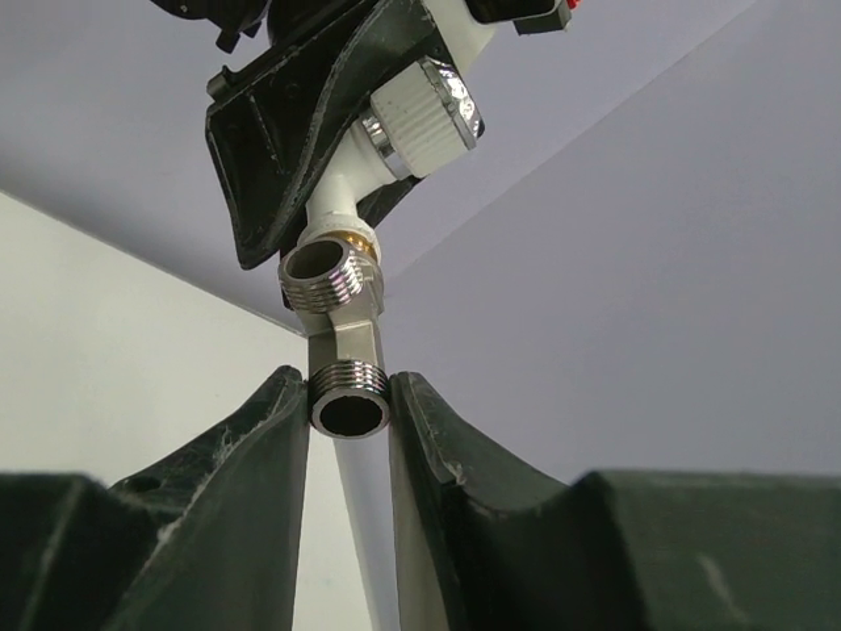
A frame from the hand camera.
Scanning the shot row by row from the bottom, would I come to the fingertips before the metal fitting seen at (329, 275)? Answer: Yes.
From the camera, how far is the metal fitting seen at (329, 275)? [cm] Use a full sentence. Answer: Relative to the camera, the metal fitting seen at (329, 275) sits at a depth of 15.4 centimetres.
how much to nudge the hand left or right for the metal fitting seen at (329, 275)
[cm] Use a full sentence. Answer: The sideways correction needed to align the end effector with the metal fitting seen at (329, 275) is 0.6 centimetres to the left.
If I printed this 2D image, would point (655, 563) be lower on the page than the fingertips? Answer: Yes.
